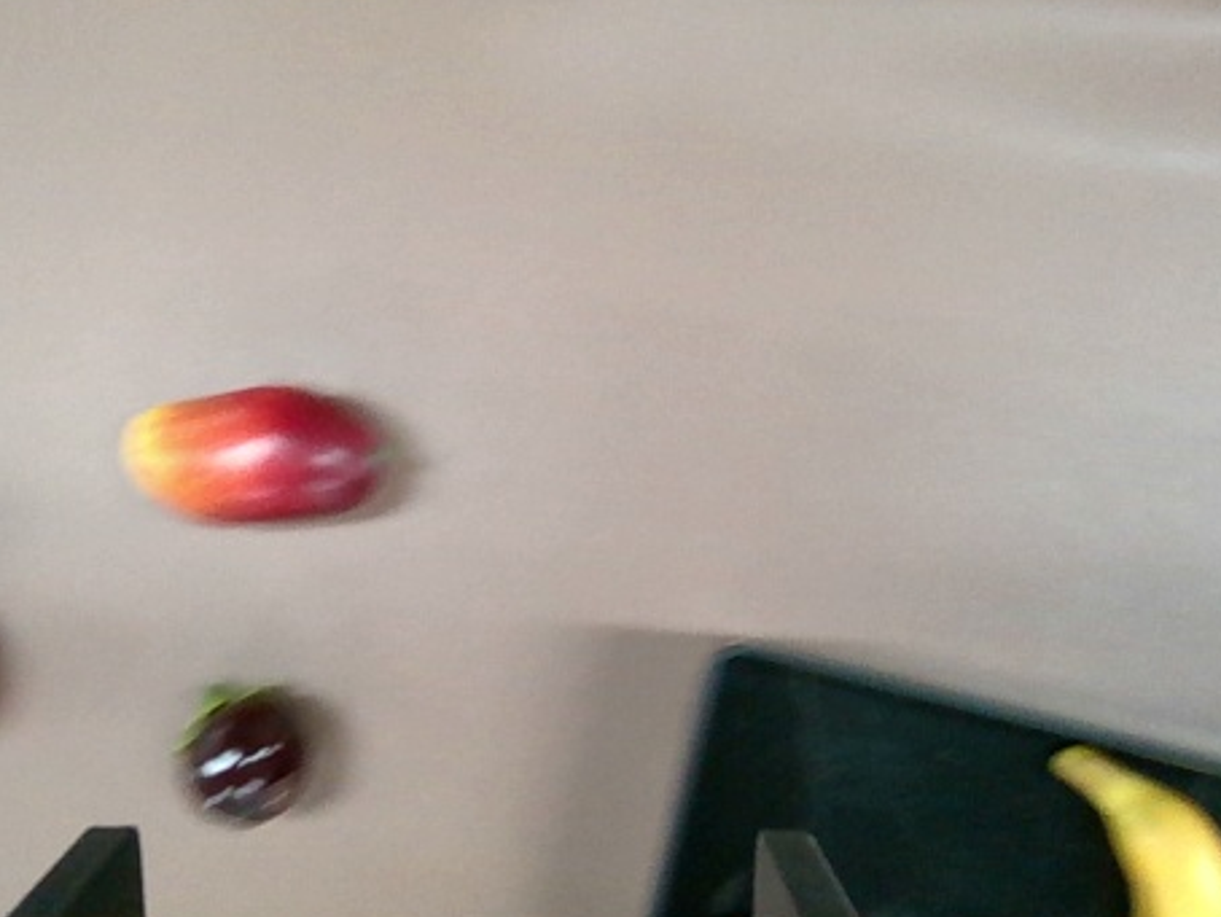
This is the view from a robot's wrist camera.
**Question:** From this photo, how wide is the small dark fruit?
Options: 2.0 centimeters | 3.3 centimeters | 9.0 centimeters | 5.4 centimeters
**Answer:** 5.4 centimeters

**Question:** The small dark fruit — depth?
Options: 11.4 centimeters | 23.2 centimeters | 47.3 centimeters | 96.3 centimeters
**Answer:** 47.3 centimeters

